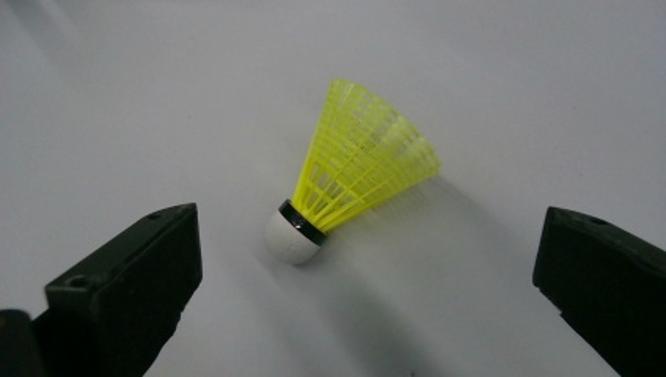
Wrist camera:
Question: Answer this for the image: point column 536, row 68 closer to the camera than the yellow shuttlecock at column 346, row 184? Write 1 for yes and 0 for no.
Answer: 0

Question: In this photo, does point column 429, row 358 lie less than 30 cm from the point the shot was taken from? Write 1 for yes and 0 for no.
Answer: 1

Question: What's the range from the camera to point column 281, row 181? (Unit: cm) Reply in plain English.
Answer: The depth of point column 281, row 181 is 18.6 cm.

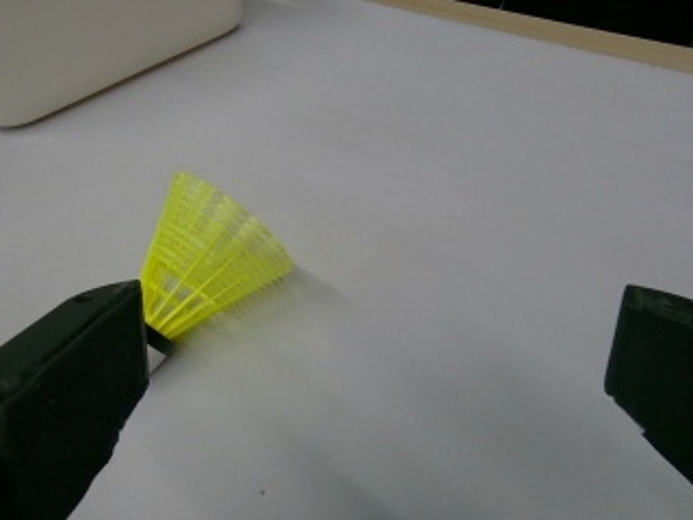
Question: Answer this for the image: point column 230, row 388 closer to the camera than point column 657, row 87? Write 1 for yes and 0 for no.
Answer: 1

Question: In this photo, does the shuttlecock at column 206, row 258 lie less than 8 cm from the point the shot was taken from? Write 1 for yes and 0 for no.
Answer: 0

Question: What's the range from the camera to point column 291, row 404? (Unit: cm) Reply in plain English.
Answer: The depth of point column 291, row 404 is 17.9 cm.

